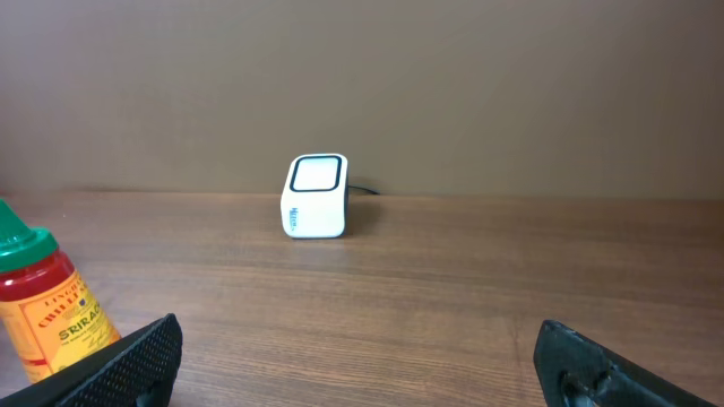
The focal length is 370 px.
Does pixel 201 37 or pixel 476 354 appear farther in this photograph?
pixel 201 37

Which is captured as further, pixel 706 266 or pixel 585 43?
pixel 585 43

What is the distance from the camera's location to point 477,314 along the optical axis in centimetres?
36.2

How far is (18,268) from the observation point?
9.33 inches

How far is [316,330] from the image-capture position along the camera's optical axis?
1.173ft

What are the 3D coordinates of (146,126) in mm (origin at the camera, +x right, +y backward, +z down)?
(-397, -681, -142)

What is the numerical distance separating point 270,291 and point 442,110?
365 millimetres

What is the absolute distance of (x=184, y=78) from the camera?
2.050 feet

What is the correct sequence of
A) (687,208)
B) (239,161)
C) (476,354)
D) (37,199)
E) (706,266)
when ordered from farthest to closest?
(37,199) → (239,161) → (687,208) → (706,266) → (476,354)

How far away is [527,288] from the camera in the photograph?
393 mm

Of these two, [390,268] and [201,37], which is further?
[201,37]

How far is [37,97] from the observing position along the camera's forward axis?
700 mm

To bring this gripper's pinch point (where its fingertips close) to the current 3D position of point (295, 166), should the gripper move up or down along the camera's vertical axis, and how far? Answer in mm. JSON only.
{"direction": "up", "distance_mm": 89}

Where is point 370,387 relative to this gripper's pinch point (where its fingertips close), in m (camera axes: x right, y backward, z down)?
(0.010, -0.201, 0.115)

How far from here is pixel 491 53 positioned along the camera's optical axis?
51.8 cm

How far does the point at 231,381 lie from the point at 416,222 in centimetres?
33.0

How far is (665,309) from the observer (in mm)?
351

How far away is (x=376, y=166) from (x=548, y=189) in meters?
0.281

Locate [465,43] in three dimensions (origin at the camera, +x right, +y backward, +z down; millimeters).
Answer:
(152, -519, -225)

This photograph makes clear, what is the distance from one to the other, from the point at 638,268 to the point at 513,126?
254 millimetres

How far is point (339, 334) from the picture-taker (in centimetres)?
35.2

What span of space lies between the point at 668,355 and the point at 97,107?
0.895 meters

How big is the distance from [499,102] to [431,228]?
21.6 cm

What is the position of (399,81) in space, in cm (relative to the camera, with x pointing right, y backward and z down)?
(6.3, -56.0, -18.3)

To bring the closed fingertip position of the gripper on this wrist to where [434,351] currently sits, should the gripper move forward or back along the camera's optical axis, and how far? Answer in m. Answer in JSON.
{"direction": "forward", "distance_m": 0.231}

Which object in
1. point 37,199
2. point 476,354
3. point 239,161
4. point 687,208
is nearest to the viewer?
point 476,354

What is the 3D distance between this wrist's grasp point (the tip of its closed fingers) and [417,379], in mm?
238
